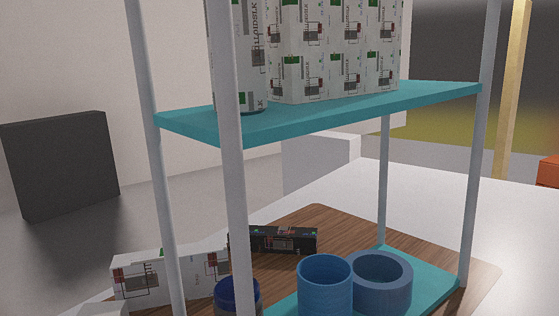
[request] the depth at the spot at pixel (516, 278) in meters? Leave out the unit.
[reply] 0.614
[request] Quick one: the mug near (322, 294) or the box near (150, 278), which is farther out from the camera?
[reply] box
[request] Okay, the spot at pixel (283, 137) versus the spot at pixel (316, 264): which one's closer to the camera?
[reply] spot at pixel (283, 137)
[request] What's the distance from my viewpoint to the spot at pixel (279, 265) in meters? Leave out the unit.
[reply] 0.680
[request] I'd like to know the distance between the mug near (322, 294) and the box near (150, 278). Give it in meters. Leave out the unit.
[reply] 0.278
